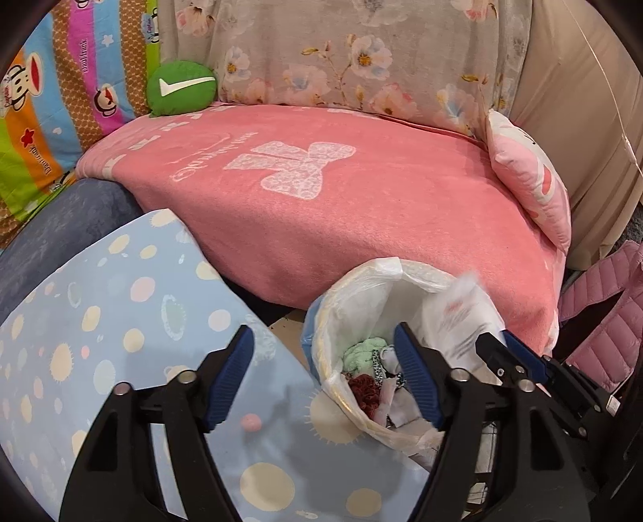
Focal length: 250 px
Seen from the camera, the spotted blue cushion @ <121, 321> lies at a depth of 0.245 metres.
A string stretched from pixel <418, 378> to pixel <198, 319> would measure 0.266 metres.
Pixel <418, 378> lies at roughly 0.086 metres from the camera.
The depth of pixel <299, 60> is 0.709 metres.
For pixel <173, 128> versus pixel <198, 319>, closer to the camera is pixel <198, 319>.
